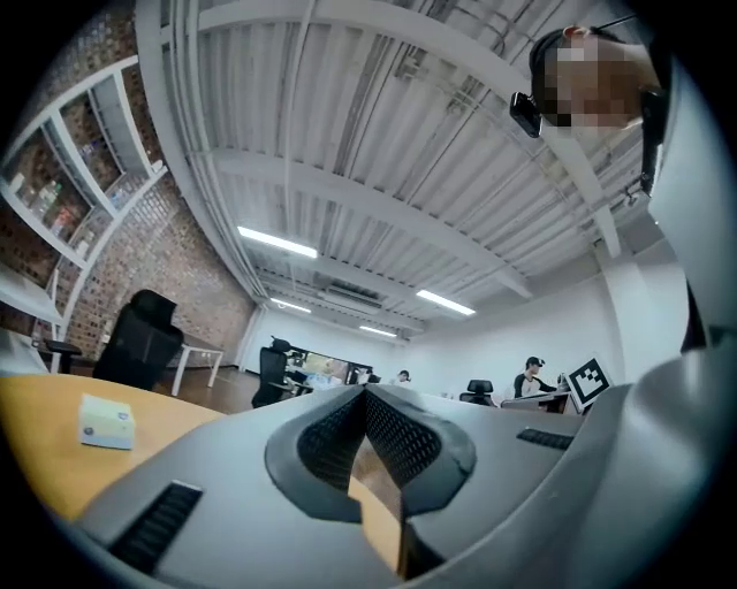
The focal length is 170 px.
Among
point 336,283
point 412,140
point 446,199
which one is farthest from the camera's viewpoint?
point 336,283

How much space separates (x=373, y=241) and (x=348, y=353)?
356.9cm

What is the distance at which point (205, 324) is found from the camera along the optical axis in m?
2.70

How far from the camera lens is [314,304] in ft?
15.61

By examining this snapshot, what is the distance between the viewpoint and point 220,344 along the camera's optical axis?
340.1cm

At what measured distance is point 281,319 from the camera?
4655mm

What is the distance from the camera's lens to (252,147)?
1385 mm

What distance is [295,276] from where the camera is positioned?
13.233 ft

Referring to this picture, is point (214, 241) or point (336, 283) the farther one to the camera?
point (336, 283)

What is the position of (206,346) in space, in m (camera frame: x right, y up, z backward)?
(-2.450, -0.833, -2.096)

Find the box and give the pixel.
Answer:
(107, 423)

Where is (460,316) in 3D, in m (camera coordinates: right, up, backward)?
(2.093, -0.519, -3.533)

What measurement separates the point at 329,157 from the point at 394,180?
689 millimetres

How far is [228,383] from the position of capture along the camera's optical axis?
2.68 meters

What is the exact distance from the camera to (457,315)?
352.2cm

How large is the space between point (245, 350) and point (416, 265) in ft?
15.85

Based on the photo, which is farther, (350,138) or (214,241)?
(214,241)

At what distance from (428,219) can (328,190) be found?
1.14 m
